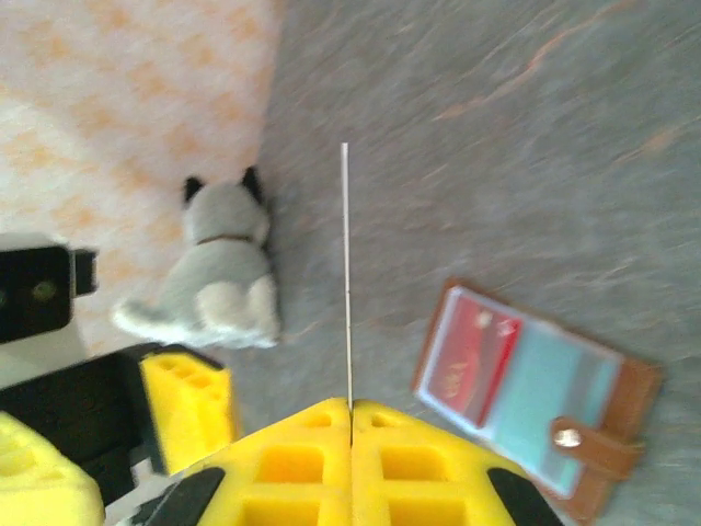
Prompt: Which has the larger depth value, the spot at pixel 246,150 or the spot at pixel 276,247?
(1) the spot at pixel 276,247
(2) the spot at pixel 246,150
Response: (2) the spot at pixel 246,150

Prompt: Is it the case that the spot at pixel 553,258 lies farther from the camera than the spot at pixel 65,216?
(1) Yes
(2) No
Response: (2) No

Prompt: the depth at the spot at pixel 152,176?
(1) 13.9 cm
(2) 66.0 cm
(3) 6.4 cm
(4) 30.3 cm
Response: (2) 66.0 cm

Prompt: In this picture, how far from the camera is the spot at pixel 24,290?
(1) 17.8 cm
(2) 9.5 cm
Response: (1) 17.8 cm

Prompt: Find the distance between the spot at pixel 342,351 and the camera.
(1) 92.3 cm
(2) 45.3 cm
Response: (2) 45.3 cm

